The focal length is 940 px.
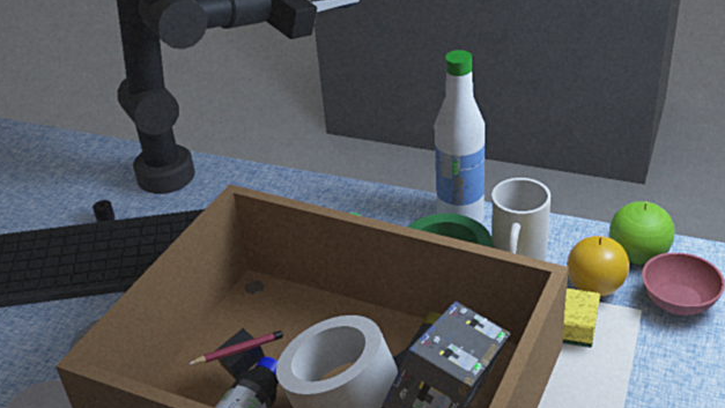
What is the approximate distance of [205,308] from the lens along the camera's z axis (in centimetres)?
107.0

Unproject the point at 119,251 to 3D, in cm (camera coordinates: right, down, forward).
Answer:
(-29.8, 5.8, 116.6)

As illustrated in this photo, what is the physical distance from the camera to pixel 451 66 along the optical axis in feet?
3.452

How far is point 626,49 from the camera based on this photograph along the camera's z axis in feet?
6.640

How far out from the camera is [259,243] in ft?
3.617

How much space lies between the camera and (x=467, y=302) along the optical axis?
1006 millimetres

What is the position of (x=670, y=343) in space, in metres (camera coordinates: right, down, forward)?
(0.332, 0.151, 0.999)

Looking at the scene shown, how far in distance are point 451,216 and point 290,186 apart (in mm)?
258

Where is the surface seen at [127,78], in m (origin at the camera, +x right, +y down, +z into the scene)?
(-0.297, -0.160, 1.200)

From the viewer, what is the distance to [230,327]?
106.5cm

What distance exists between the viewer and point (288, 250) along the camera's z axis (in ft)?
3.565

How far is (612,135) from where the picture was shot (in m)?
2.167

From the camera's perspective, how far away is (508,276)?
3.141 ft
